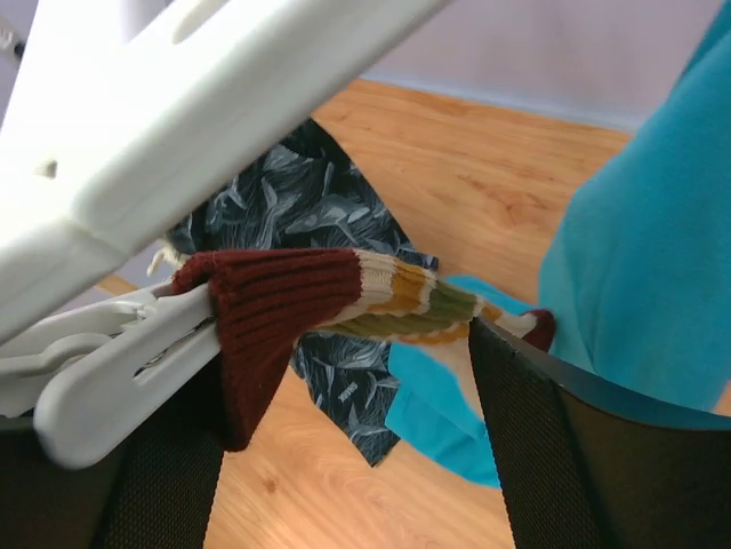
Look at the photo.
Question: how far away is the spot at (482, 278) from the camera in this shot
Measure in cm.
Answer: 51.7 centimeters

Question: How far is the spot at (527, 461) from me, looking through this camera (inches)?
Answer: 4.0 inches

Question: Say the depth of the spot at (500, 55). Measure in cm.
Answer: 57.5 centimeters

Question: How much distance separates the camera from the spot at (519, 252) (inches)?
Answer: 20.4 inches

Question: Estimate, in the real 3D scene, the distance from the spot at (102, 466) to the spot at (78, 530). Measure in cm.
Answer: 0.9 centimeters

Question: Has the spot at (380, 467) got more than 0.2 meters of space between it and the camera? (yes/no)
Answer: yes

